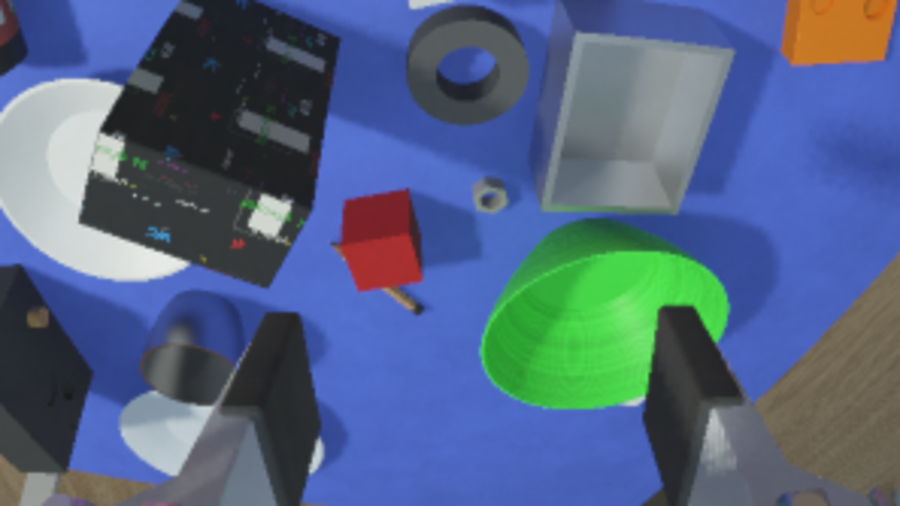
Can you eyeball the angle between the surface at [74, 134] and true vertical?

88 deg

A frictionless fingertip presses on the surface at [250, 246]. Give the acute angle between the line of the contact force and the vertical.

0 deg

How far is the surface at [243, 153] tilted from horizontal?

90 deg

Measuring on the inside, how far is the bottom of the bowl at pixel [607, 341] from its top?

6.3cm

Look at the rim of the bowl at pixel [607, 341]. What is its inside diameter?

15.5cm

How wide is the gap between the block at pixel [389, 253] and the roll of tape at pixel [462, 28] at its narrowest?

6.3cm

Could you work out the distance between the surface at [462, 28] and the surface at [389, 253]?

13.5cm

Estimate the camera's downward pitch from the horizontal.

45 deg

